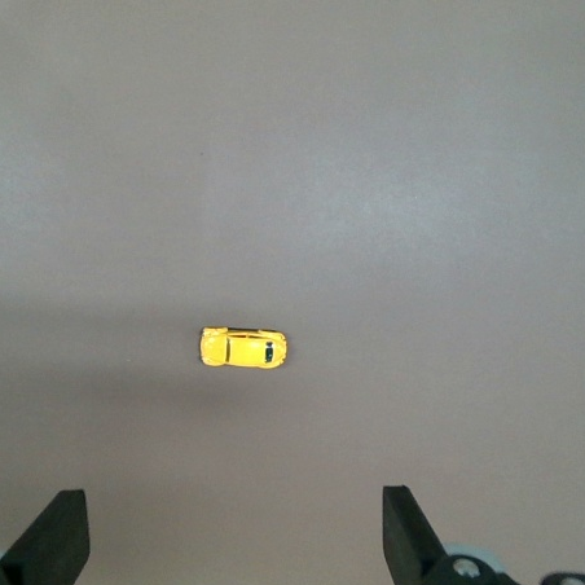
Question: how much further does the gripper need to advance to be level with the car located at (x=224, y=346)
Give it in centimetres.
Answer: Looks like 43.2 centimetres.

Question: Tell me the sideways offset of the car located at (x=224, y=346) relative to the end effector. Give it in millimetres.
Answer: For the car located at (x=224, y=346): 39 millimetres to the left.

